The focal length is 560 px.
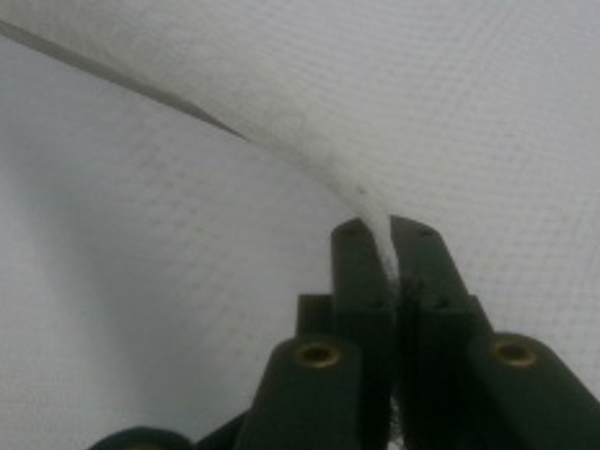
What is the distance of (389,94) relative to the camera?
231 mm

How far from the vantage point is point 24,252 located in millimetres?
164

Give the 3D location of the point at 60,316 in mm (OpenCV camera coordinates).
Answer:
(-67, 26, 160)

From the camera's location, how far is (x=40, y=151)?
0.578 feet

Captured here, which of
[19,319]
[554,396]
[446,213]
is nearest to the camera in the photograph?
[554,396]

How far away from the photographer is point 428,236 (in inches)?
4.05

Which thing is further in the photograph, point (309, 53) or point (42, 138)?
point (309, 53)

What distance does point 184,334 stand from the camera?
16.8 centimetres

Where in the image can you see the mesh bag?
(559, 84)

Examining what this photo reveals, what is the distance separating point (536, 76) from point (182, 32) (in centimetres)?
19.2

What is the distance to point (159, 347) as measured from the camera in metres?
0.165

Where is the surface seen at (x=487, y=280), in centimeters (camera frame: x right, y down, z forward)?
(7.1, 2.1, 21.0)

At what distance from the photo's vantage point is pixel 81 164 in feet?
0.585

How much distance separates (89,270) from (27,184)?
1.27 inches

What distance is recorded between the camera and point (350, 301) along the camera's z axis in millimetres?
82

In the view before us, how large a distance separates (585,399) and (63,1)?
0.544ft

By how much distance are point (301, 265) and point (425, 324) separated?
112 millimetres

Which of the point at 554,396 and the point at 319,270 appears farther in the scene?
the point at 319,270
